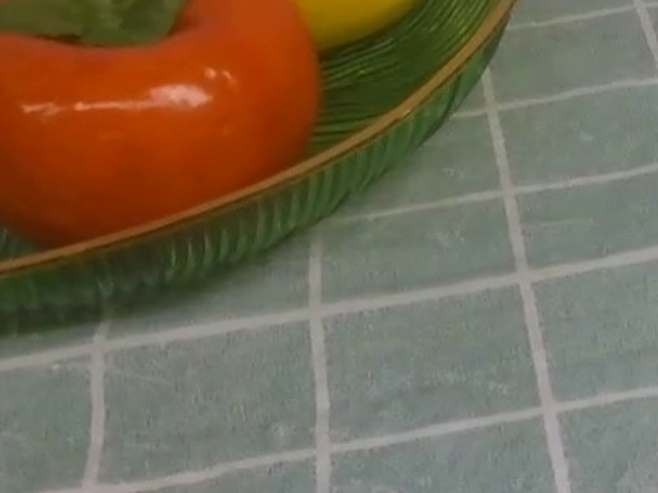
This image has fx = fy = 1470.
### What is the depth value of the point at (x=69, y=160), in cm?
~33.2 cm.

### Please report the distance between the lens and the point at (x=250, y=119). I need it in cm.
~33.9 cm.

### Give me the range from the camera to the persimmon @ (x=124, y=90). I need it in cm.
~33.2 cm.

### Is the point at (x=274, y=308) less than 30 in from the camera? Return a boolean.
True

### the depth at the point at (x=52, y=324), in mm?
~357 mm.

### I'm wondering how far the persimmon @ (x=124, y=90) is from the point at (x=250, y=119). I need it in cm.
~2.7 cm.

